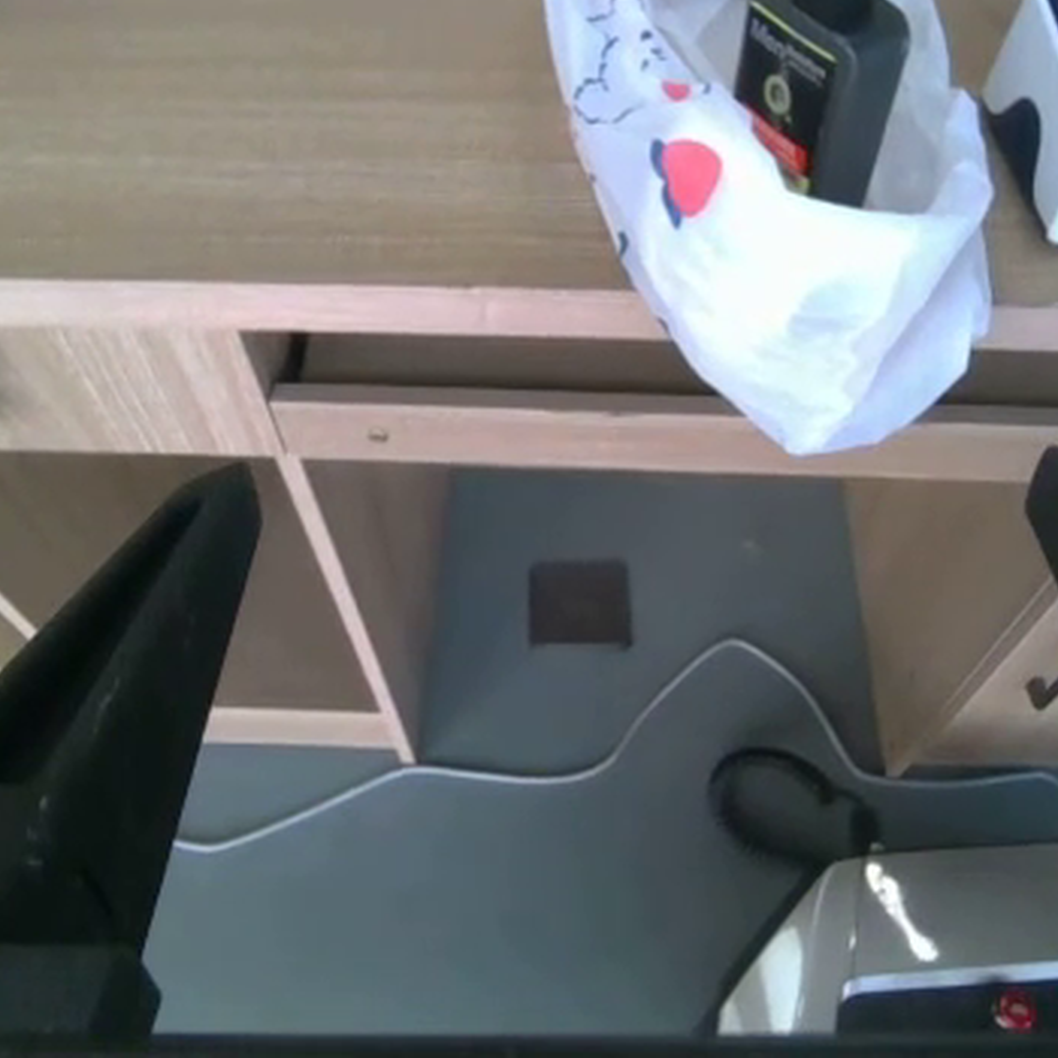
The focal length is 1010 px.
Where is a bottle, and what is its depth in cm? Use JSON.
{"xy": [826, 40], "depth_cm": 37.1}
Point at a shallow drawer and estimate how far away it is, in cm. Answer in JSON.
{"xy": [74, 391], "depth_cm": 51.7}
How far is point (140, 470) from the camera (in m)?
0.96
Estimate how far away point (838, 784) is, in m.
1.00
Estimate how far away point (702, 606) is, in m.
1.11
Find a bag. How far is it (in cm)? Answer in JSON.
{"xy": [820, 300], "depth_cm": 33.5}
